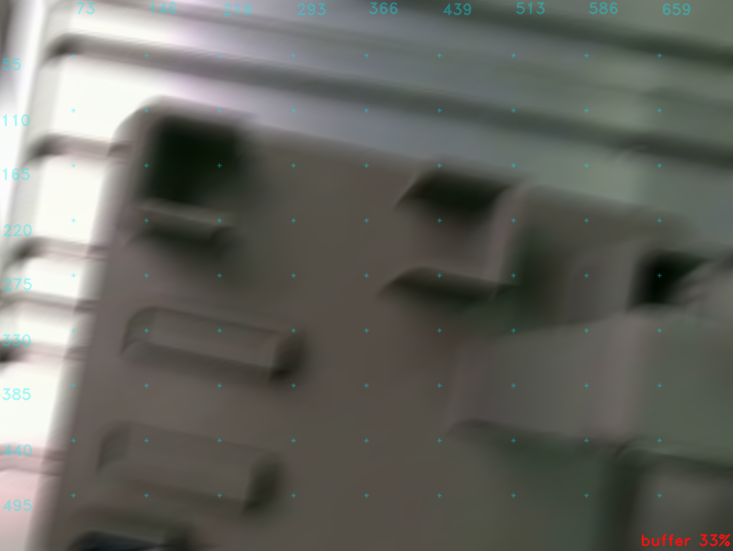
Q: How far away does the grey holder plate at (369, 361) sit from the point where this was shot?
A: Approximately 0.283 m
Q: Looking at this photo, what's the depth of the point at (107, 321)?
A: Approximately 0.272 m
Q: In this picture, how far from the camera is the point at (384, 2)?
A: Approximately 0.310 m
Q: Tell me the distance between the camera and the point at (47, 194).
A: Approximately 0.282 m
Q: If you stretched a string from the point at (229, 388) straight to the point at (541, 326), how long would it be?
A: Approximately 0.118 m
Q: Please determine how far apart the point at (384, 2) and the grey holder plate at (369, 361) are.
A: Approximately 0.139 m
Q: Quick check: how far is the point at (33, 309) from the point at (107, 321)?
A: Approximately 0.031 m
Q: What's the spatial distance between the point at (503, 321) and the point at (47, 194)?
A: Approximately 0.177 m
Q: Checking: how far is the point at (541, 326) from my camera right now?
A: Approximately 0.295 m
